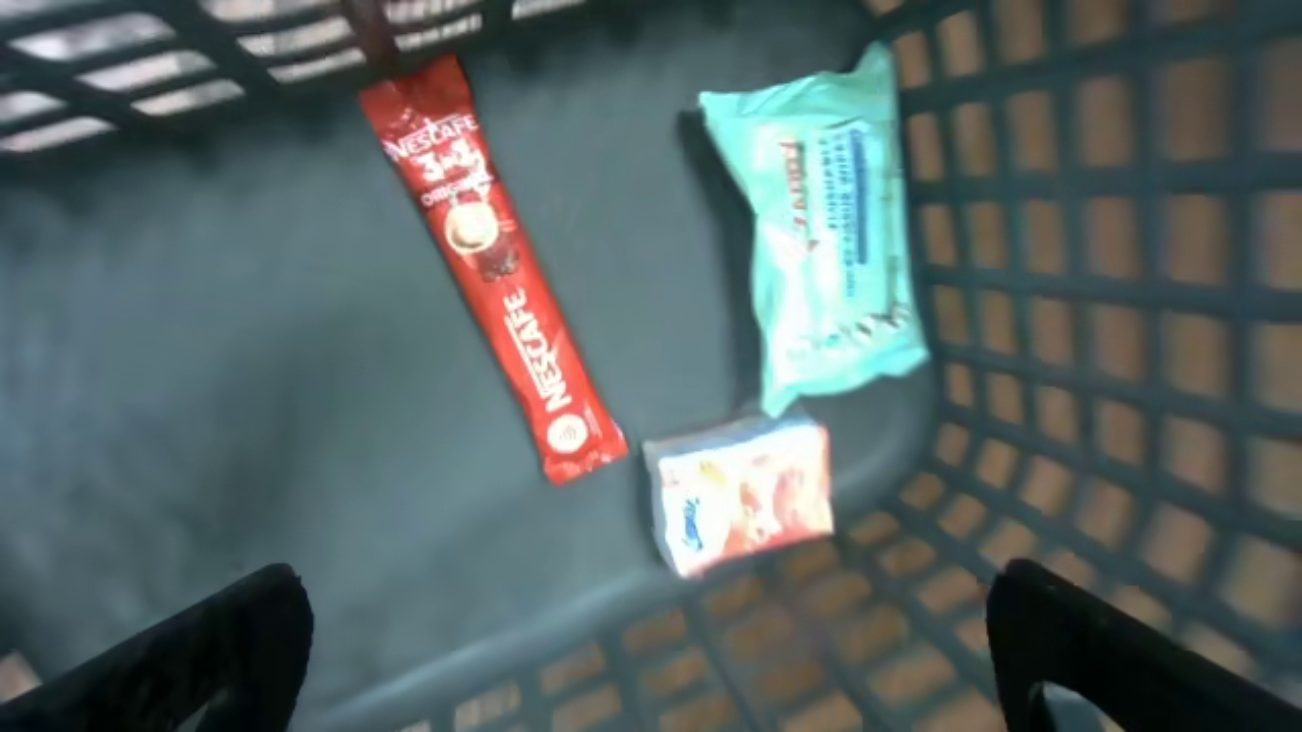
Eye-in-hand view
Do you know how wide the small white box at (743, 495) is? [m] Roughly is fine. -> The physical width of the small white box at (743, 495) comes out to 0.06 meters.
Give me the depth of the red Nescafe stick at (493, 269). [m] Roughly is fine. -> The estimated depth of the red Nescafe stick at (493, 269) from the camera is 0.24 meters.
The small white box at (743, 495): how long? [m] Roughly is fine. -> Along its longest axis, the small white box at (743, 495) measures 0.08 meters.
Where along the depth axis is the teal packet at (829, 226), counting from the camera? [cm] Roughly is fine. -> The distance between the lens and the teal packet at (829, 226) is 26 centimeters.
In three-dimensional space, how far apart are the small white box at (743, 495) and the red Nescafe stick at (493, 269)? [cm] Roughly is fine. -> Straight-line distance, the small white box at (743, 495) to the red Nescafe stick at (493, 269): 14 centimeters.
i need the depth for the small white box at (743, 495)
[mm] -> The small white box at (743, 495) appears at a camera distance of 275 millimeters.
